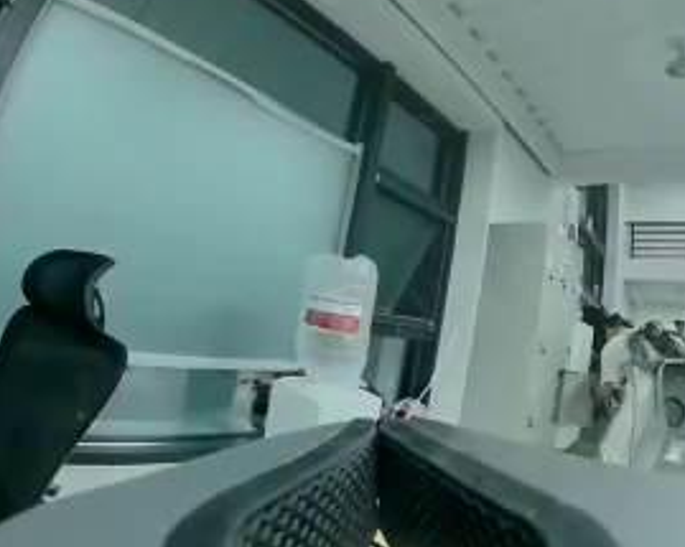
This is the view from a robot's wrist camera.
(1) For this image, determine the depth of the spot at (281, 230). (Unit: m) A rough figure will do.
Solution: 1.8m
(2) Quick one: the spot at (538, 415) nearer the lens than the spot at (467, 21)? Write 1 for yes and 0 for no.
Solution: 0
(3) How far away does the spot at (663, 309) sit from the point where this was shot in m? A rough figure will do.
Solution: 6.0m
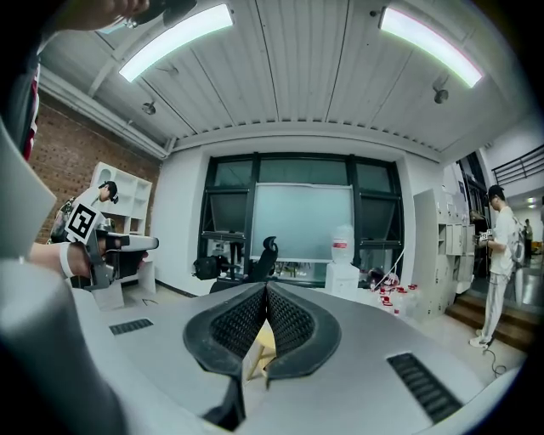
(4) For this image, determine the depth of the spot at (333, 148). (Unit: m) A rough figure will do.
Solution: 1.8m
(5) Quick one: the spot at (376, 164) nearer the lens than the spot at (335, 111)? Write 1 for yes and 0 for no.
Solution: 0
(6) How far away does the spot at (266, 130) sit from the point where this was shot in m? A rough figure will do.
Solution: 1.8m
